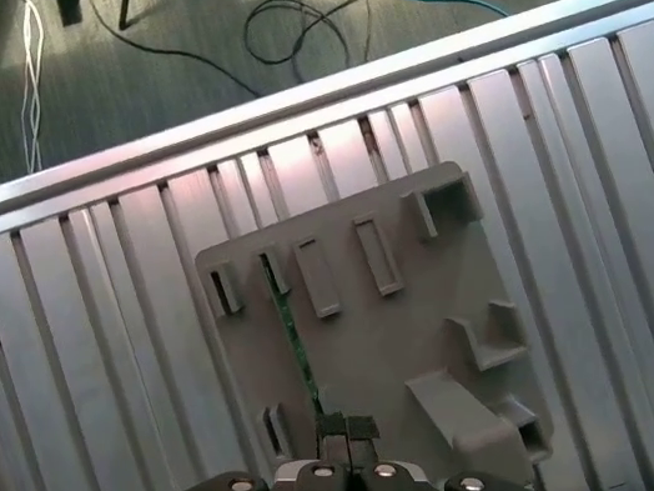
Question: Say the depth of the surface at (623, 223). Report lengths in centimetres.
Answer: Depth: 37.4 centimetres.

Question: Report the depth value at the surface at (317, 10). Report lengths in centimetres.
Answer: Close to 122.4 centimetres.

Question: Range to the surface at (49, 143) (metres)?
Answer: Around 1.205 metres.

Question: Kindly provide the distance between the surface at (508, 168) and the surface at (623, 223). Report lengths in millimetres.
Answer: approx 96 millimetres

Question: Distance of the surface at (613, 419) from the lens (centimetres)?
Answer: 37.0 centimetres from the camera.

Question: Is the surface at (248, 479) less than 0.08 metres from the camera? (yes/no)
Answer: no

